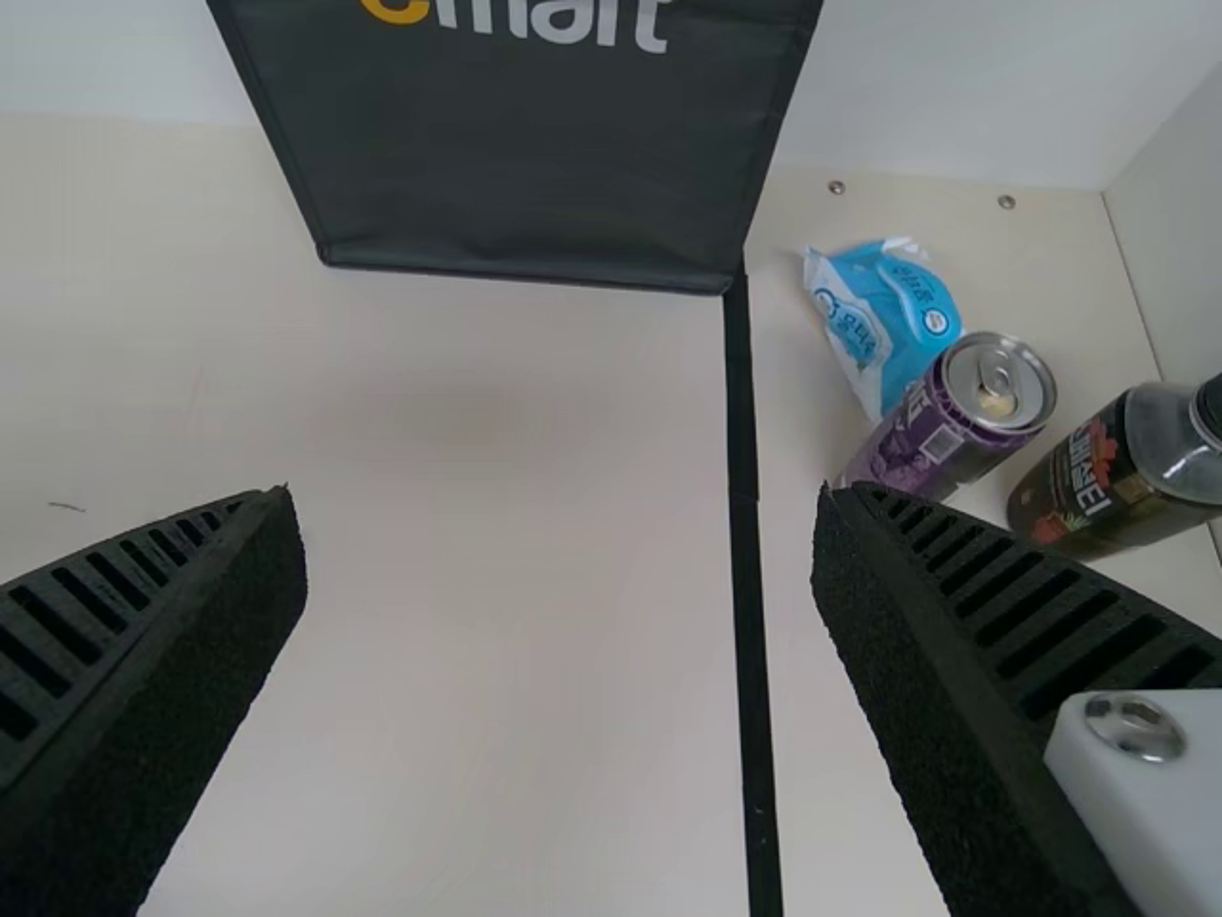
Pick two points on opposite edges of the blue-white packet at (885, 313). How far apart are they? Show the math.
Physical span ≈ 7.8 cm
Opposite edges: (831, 340), (942, 285)
Span in pixels = √((942 − 831)² + (340 − 285)²) = 124 px
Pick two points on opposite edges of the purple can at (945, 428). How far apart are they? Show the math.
Physical span ≈ 5.4 cm
Opposite edges: (906, 389), (987, 470)
Span in pixels = √((987 − 906)² + (470 − 389)²) = 115 px
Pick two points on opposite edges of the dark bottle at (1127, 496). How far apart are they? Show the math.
Physical span ≈ 7.7 cm
Opposite edges: (1103, 407), (1141, 545)
Span in pixels = √((1141 − 1103)² + (545 − 407)²) = 143 px
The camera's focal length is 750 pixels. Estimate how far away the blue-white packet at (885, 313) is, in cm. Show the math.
Depth = focal length × physical span ÷ span in pixels = 750 × 7.8 ÷ 124 = 47.2 cm
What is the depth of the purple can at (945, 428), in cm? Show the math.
Depth = focal length × physical span ÷ span in pixels = 750 × 5.4 ÷ 115 = 35.2 cm
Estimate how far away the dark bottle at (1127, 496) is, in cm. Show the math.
Depth = focal length × physical span ÷ span in pixels = 750 × 7.7 ÷ 143 = 40.4 cm
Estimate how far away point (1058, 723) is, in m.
0.062
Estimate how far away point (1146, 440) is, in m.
0.367
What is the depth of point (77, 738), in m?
0.065
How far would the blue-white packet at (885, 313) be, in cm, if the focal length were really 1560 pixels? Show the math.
Depth = focal length × physical span ÷ span in pixels = 1560 × 7.8 ÷ 124 = 98.1 cm
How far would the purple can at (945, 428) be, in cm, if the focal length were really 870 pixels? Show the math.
Depth = focal length × physical span ÷ span in pixels = 870 × 5.4 ÷ 115 = 40.9 cm
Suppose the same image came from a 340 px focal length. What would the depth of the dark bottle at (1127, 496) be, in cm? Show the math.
Depth = focal length × physical span ÷ span in pixels = 340 × 7.7 ÷ 143 = 18.3 cm
